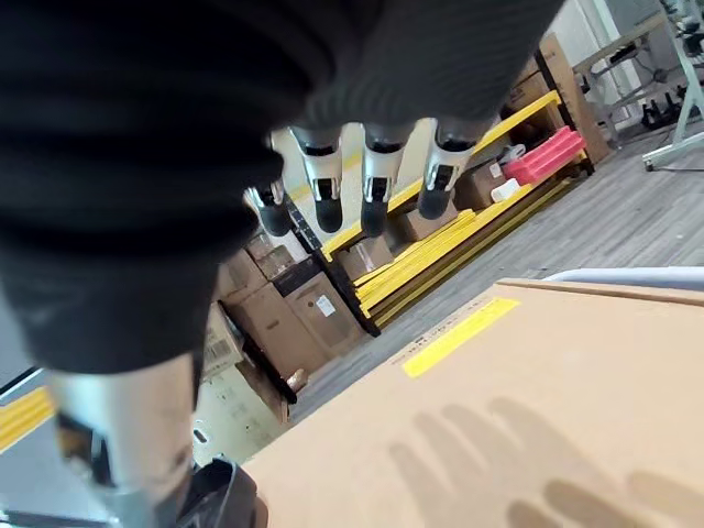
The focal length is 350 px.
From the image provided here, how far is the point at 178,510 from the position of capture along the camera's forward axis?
11.9cm

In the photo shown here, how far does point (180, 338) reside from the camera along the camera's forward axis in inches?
3.24

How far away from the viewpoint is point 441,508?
18.9 centimetres

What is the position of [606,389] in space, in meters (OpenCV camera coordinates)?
(0.150, 0.061, 0.191)

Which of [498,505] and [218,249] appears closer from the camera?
[218,249]

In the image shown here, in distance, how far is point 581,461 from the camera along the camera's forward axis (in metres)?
0.165

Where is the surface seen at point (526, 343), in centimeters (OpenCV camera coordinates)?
(15.0, 5.0, 27.2)

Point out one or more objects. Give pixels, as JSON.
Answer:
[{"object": "cardboard", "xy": [529, 374]}]

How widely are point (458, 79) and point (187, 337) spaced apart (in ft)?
0.296

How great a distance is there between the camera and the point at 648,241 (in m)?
1.229

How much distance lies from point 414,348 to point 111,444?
339mm

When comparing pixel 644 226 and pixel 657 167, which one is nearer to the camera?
pixel 644 226

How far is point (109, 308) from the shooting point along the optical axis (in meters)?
0.069

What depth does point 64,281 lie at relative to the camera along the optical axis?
6.2cm

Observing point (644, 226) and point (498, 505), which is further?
point (644, 226)

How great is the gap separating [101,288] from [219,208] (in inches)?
1.05

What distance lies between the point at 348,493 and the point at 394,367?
0.504 feet

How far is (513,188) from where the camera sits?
205.9cm
